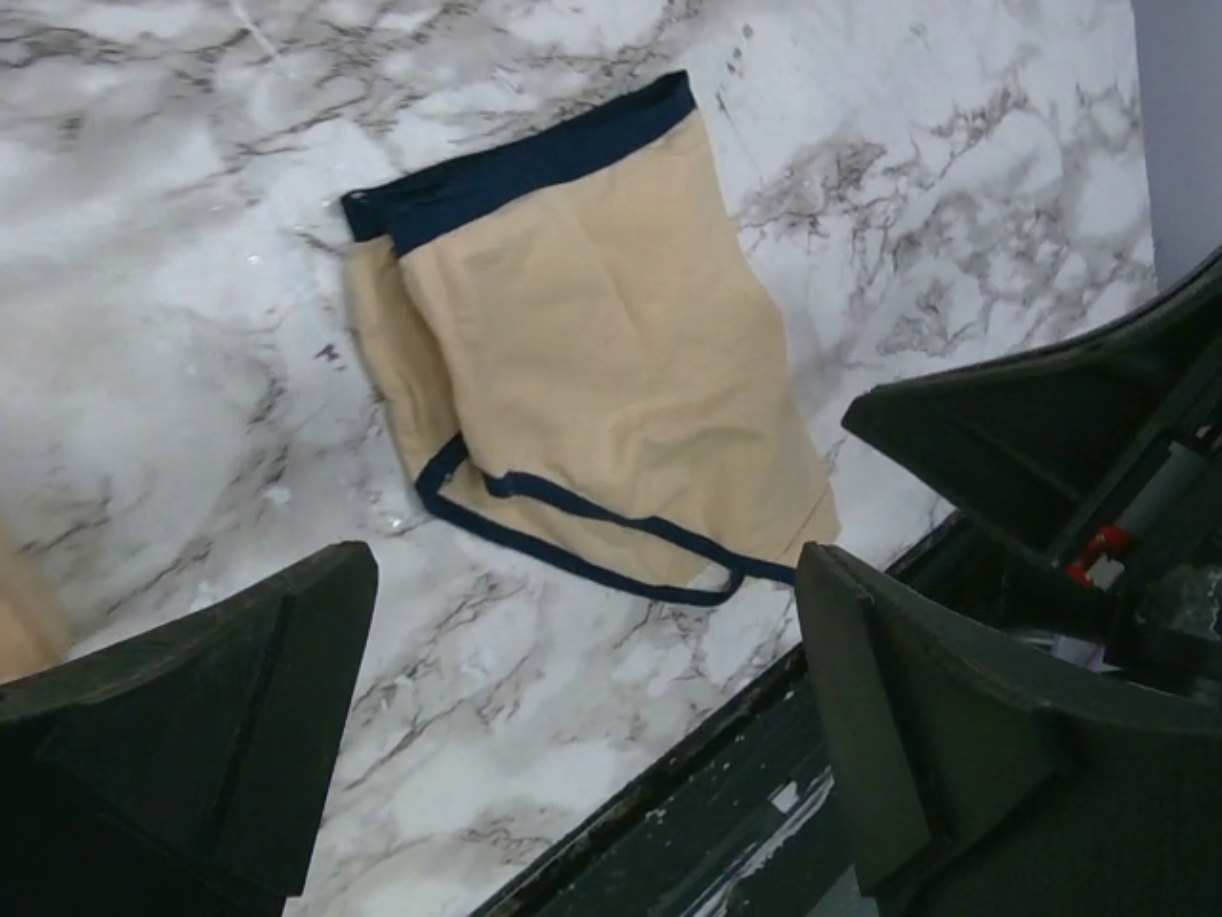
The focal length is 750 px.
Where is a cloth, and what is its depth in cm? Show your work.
Location: (569, 333)
Edges: (502, 147), (669, 598)
Apparent size = √((669 − 502)² + (598 − 147)²) = 481 px
Physical size ≈ 18.8 cm
Depth = focal length × physical size / apparent size = 750 × 18.8 / 481 = 29.3 cm
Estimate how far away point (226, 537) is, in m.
0.223
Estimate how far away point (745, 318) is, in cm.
32.6
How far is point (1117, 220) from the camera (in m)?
0.524
